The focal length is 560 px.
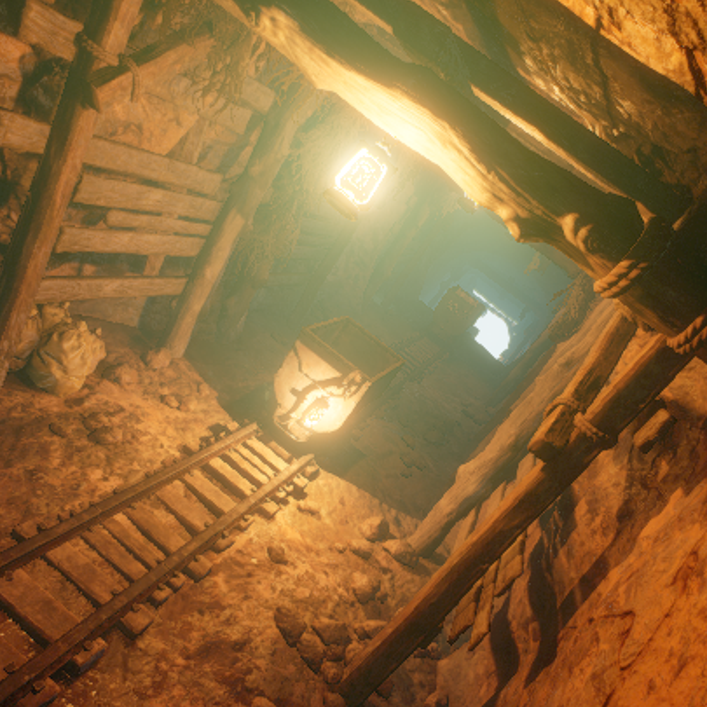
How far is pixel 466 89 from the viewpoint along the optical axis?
3757 mm

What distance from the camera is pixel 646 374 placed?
3.12 meters

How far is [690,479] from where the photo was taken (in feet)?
10.1

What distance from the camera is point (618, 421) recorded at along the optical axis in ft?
10.5

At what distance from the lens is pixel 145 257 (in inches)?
280

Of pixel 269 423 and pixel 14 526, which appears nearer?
pixel 14 526

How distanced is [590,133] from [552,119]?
0.24 metres

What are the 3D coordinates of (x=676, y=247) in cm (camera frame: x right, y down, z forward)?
(172, -55, 300)

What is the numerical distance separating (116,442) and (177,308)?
242cm

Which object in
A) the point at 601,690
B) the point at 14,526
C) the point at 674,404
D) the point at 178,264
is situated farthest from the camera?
the point at 178,264

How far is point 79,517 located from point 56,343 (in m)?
1.88

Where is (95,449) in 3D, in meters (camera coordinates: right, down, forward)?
(-2.33, 0.90, 5.10)

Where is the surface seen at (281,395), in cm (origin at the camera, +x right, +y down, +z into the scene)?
(-84, 54, 666)

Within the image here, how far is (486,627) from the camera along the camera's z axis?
10.2 ft

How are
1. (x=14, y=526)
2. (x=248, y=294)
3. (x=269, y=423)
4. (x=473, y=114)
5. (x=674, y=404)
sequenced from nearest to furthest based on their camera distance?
(x=473, y=114), (x=674, y=404), (x=14, y=526), (x=269, y=423), (x=248, y=294)

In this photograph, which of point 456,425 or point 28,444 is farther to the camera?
point 456,425

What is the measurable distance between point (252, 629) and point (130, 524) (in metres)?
1.35

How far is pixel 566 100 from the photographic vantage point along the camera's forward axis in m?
3.74

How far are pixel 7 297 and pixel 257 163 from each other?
9.81 feet

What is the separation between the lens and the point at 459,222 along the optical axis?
68.8ft

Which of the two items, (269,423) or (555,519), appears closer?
(555,519)

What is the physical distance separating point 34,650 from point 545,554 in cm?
381

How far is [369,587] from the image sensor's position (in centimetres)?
542
